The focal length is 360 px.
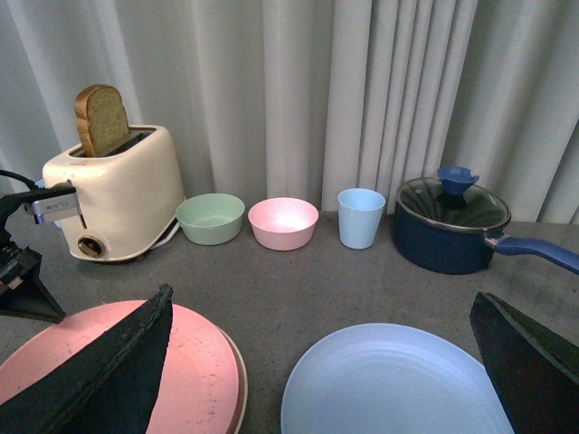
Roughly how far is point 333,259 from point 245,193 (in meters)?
0.247

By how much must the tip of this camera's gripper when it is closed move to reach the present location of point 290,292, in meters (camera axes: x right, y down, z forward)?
(-0.006, 0.077, 0.406)

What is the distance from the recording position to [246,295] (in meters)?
0.502

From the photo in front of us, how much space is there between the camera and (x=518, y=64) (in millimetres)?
541

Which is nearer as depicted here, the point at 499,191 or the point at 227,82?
the point at 227,82

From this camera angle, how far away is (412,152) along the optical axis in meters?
0.631

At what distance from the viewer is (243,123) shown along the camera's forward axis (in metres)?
0.647

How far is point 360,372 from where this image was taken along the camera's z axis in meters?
0.390

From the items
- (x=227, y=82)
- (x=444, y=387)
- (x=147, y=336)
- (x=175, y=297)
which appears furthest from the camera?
(x=227, y=82)

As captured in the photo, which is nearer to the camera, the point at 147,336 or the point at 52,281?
the point at 147,336

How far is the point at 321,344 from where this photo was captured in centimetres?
39.5

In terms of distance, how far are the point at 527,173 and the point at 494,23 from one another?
26.5cm

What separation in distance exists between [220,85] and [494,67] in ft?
1.443

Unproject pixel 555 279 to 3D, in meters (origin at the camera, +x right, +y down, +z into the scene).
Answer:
(0.400, 0.088, 0.537)

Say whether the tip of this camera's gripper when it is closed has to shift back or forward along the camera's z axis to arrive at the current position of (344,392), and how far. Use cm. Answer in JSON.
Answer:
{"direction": "forward", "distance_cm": 26.9}

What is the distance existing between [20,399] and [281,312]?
1.387ft

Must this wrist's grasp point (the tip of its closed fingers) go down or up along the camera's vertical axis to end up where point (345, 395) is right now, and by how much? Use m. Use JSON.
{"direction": "down", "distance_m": 0.156}

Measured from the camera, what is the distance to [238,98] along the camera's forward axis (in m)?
0.621

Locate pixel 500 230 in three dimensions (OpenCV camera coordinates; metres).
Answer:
(0.298, 0.012, 0.505)

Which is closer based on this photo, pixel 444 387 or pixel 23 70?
pixel 444 387

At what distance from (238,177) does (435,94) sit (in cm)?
37.5

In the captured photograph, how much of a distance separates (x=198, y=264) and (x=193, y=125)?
279 millimetres

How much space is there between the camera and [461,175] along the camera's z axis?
0.534 metres

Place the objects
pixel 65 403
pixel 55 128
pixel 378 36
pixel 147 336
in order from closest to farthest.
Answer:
pixel 65 403
pixel 147 336
pixel 378 36
pixel 55 128

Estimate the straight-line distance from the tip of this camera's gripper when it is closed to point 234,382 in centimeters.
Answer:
29.0

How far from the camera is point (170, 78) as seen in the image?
2.085 ft

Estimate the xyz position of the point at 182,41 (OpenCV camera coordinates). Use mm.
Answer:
(-178, -300, 594)
